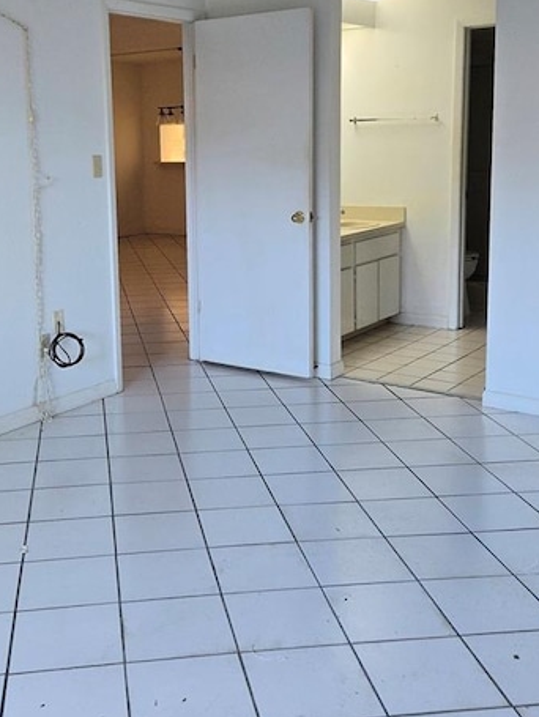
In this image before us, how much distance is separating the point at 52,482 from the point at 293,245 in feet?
6.25

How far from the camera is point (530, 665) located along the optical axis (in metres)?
2.25

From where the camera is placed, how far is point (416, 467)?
3.47 m

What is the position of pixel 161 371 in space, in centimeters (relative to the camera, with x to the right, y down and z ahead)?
(-63, 7, 481)

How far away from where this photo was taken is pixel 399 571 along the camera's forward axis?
2.67 meters

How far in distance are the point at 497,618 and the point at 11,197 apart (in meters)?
2.55

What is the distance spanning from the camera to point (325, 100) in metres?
4.27

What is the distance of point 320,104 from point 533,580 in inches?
104

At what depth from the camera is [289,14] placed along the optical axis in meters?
4.16

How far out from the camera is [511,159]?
390 centimetres

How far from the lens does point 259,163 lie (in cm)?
446

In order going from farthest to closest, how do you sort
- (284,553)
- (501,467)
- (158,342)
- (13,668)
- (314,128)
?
(158,342) > (314,128) > (501,467) > (284,553) > (13,668)

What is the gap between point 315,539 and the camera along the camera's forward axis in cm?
285

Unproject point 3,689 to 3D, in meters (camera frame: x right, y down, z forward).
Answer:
(-0.65, 0.80, 2.07)

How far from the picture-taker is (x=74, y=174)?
3.92 metres

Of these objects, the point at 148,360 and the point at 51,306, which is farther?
the point at 148,360

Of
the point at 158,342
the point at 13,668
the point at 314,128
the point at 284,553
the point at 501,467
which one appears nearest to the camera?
the point at 13,668

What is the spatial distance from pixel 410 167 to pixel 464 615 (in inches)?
152

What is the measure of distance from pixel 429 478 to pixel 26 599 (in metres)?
1.63

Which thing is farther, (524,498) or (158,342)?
(158,342)

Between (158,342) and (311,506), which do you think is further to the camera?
(158,342)

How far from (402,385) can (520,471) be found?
119 centimetres

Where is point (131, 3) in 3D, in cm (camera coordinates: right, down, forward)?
(-72, -186, 411)
